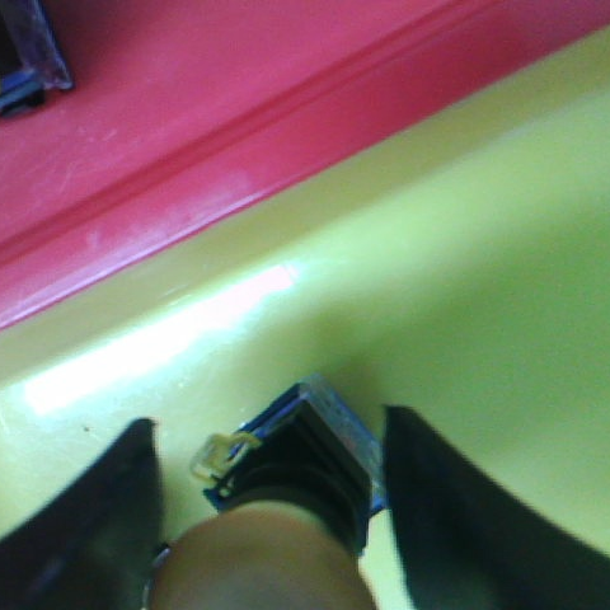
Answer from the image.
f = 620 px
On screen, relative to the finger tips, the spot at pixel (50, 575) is lower.
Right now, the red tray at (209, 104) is 94 millimetres from the gripper tips.
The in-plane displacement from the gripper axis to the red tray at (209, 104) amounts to 18 millimetres left and 59 millimetres up.
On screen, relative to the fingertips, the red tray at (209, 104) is higher.
